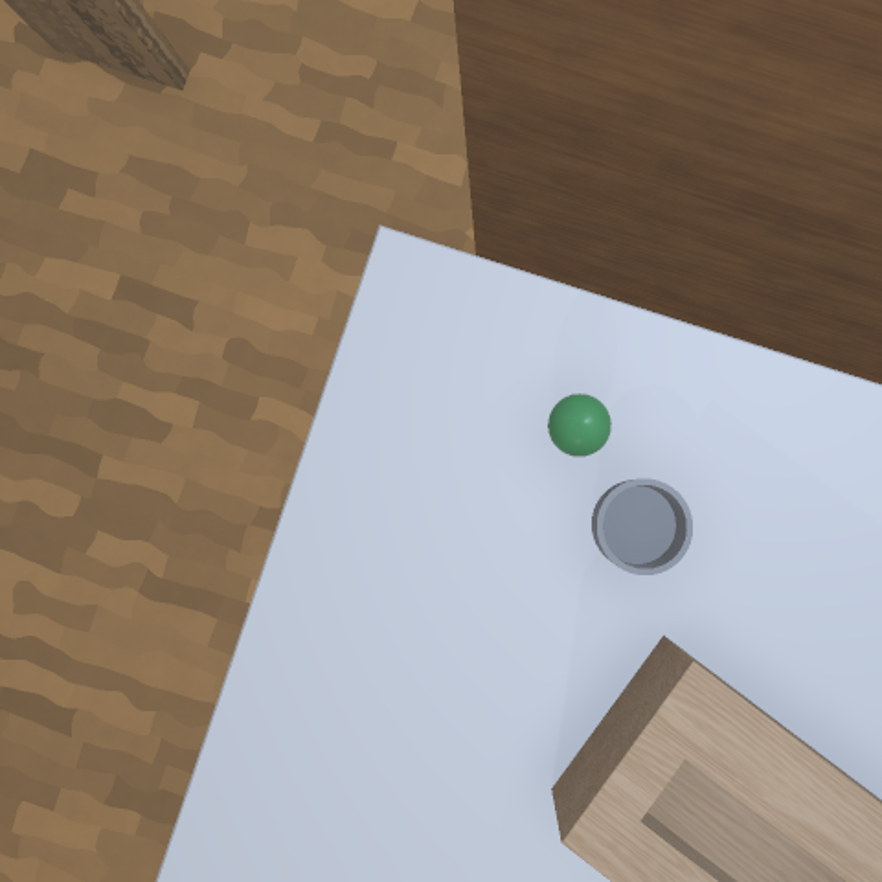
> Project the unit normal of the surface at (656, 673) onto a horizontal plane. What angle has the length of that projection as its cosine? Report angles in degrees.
0 degrees
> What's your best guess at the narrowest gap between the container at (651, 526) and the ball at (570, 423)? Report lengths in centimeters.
2.7 centimeters
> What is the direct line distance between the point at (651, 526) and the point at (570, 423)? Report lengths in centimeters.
9.9 centimeters
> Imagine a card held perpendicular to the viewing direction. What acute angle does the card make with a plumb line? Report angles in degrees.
84 degrees
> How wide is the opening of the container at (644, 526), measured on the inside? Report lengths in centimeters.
5.5 centimeters
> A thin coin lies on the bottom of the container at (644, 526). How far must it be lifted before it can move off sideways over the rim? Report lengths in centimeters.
2.9 centimeters
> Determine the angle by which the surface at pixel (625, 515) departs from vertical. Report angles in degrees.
90 degrees
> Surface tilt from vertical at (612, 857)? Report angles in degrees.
90 degrees
